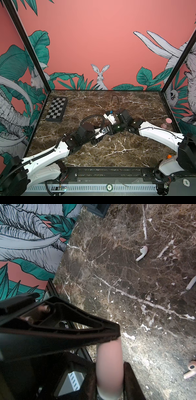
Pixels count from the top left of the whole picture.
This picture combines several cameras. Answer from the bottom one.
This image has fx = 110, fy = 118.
Query: the pink earbud at pixel x=191, y=369 less than 7 centimetres from the end effector fingertips
True or false?
Result: false
